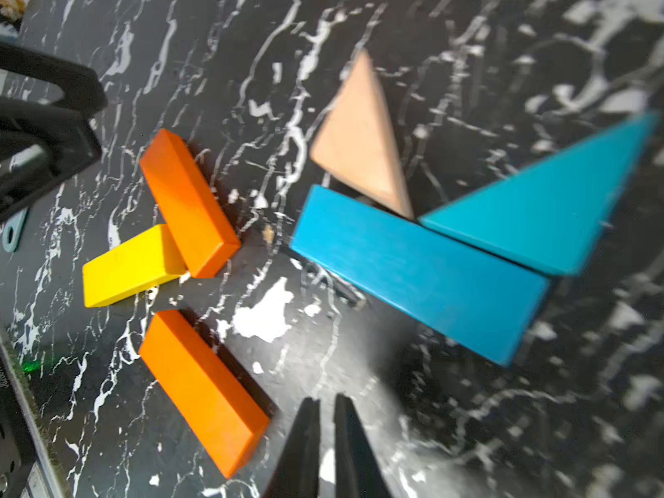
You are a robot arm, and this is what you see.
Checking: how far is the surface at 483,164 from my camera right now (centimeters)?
10.8 cm
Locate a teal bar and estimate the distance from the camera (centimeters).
416,271, 10.1 cm
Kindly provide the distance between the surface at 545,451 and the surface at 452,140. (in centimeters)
10.8 cm
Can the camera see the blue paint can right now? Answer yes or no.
No
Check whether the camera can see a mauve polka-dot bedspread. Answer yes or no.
No
